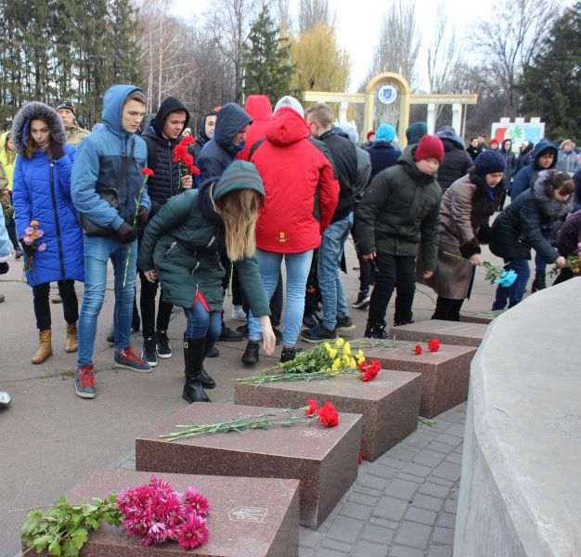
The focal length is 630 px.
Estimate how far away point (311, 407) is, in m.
3.02
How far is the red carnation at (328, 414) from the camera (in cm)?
288.2
